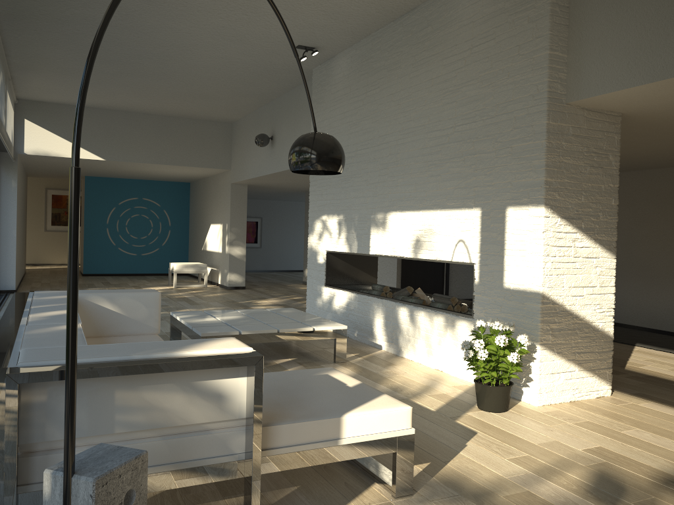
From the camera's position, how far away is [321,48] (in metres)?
6.25

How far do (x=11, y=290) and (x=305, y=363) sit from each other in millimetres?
6550

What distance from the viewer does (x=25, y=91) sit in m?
8.58

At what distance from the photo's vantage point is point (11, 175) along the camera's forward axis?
9.13 metres

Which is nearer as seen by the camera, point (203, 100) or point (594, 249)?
point (594, 249)

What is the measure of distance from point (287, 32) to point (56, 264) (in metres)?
15.5

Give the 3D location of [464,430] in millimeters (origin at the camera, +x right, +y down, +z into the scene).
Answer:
(705, 1027, 3231)

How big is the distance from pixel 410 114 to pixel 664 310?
13.3ft

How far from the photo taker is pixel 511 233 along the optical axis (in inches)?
156

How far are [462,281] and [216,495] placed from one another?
25.6 ft

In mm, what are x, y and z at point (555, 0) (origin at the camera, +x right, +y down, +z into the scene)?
(1388, -1553, 3700)

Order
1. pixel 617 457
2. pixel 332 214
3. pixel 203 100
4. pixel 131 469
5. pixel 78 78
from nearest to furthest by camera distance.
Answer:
pixel 131 469 < pixel 617 457 < pixel 332 214 < pixel 78 78 < pixel 203 100

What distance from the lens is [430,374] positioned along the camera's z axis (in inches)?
178

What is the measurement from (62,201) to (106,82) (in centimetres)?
926

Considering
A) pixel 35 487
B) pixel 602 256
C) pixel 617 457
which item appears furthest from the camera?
pixel 602 256

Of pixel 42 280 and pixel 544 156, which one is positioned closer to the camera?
pixel 544 156

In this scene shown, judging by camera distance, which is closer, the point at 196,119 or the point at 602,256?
the point at 602,256

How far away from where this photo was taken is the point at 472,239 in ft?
14.2

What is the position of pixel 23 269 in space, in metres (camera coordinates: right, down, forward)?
(-6.49, 0.52, 12.08)

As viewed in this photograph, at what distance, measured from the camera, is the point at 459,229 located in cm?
445

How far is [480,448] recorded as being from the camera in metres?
2.96

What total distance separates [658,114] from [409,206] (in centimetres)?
200

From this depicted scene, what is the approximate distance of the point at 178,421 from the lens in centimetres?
196
